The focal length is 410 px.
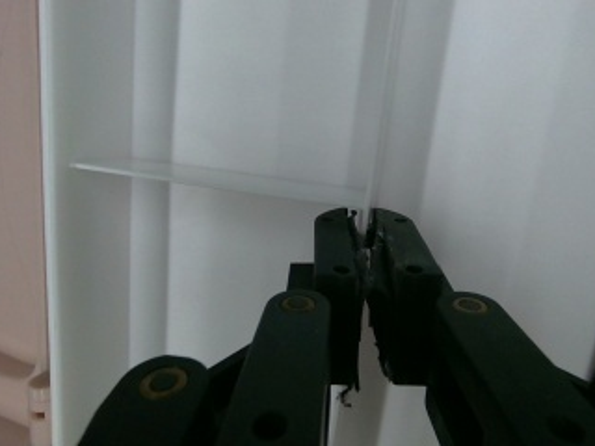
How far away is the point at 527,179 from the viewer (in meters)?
0.109

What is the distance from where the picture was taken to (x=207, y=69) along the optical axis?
0.417 ft

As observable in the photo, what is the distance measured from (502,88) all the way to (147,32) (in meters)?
0.108

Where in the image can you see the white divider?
(212, 177)

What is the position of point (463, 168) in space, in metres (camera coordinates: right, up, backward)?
(0.048, 0.016, -0.113)

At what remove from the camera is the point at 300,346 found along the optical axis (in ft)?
0.203

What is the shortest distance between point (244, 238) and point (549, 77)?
100 millimetres

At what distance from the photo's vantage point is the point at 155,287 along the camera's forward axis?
0.147m

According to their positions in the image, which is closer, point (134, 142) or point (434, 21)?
point (434, 21)

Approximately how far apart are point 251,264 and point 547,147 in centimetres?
9.4

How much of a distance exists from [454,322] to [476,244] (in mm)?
57

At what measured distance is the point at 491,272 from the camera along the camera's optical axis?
0.380 ft

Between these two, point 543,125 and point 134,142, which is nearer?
point 543,125

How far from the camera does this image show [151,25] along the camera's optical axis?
0.129m

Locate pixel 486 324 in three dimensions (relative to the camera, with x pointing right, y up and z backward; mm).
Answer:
(32, -17, -66)

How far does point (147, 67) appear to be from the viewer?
0.132 m

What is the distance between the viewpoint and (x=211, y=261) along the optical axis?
13.9 cm
